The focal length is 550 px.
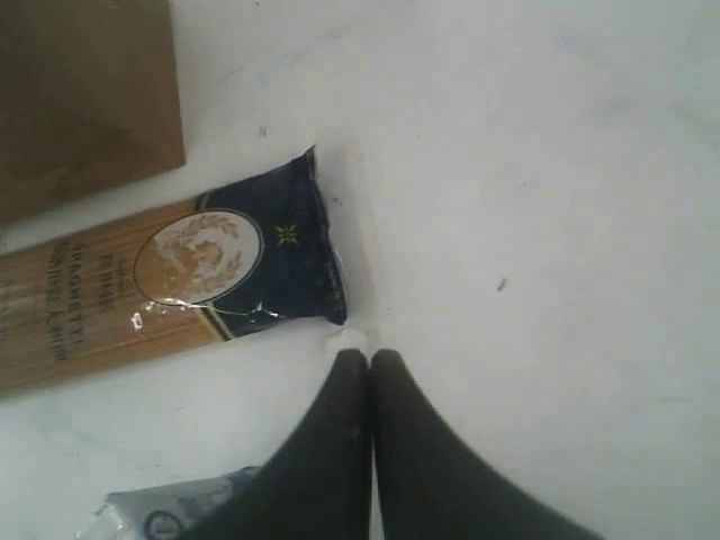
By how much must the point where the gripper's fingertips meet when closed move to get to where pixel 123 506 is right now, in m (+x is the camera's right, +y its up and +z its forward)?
(-0.081, -0.055, 0.070)

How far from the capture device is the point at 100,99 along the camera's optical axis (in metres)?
0.28

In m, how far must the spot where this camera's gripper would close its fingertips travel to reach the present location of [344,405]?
0.03

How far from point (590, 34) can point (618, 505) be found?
0.744ft

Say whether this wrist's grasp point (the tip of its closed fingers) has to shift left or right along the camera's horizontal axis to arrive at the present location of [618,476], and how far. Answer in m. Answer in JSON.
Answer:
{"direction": "right", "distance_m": 0.104}

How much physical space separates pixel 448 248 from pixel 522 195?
44mm

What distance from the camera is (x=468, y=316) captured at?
0.26m

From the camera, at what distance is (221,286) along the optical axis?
0.28m

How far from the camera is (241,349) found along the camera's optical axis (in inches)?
11.50

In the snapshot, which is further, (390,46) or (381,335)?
(390,46)

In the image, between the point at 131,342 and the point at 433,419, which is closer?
the point at 433,419

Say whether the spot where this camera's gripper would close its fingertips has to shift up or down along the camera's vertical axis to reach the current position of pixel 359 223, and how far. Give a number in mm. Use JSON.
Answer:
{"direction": "up", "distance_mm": 46}

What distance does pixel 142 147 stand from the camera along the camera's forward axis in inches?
12.23

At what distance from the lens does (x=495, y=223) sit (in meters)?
0.27

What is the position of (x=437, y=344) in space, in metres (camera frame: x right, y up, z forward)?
(0.037, -0.047, 0.264)

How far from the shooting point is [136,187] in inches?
13.48

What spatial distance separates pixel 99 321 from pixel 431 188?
185 millimetres

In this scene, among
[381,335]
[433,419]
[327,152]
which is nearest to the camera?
[433,419]

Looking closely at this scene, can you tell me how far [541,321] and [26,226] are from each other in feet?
1.04

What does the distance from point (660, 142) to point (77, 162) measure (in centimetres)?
29.7

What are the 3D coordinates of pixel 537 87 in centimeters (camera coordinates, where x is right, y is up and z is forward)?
(9.3, 8.2, 28.9)

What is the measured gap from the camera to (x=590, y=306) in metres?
0.25

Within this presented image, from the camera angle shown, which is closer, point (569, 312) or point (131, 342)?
point (569, 312)

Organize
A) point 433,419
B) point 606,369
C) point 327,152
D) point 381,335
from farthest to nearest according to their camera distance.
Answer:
point 327,152 > point 381,335 > point 606,369 > point 433,419

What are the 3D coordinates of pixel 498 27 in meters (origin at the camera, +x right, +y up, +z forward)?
(0.078, 0.121, 0.308)

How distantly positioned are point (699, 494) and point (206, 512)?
193 mm

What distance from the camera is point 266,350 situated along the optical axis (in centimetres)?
28.8
